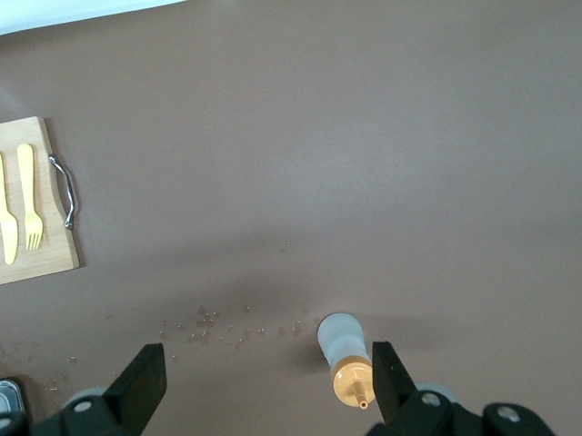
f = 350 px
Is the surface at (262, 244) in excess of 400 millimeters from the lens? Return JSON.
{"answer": true}
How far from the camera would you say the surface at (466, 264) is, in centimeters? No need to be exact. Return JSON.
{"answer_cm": 55}
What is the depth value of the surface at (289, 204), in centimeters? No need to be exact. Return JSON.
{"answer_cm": 55}
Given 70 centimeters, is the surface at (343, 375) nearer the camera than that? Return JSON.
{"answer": true}
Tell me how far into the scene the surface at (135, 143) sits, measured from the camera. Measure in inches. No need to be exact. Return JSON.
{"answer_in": 22}
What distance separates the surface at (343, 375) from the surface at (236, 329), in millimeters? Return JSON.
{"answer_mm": 217}
